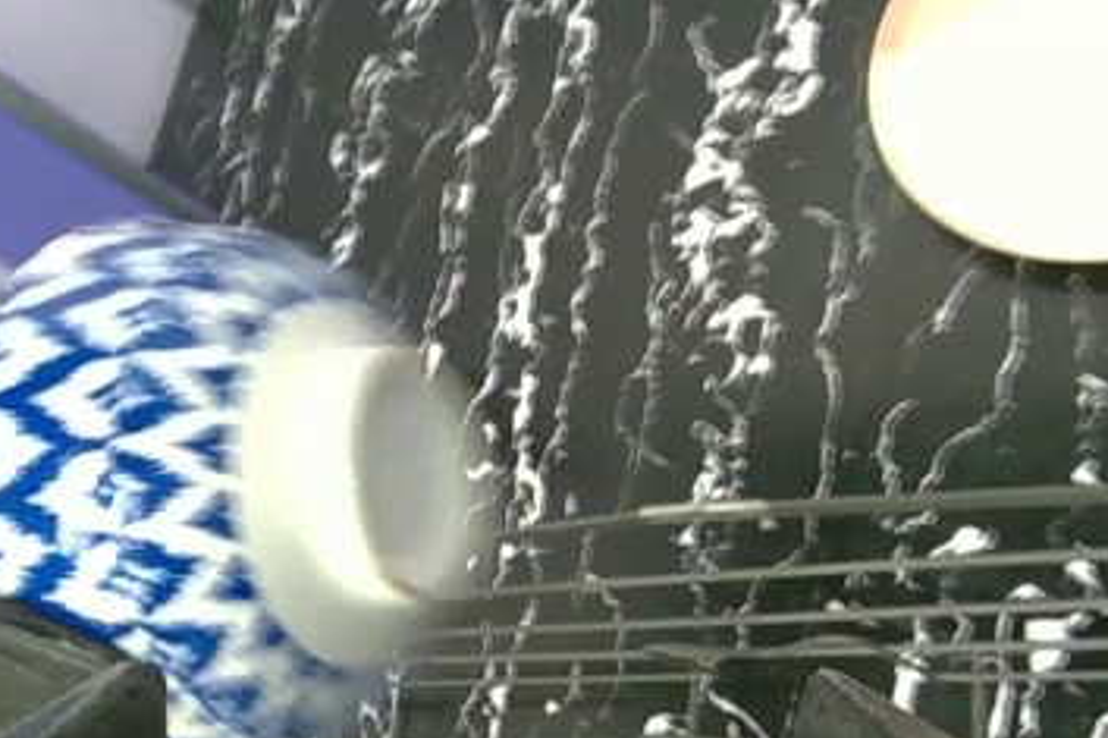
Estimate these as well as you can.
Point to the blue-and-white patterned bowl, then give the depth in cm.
(202, 494), 19.7 centimeters
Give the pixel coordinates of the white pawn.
Not found.
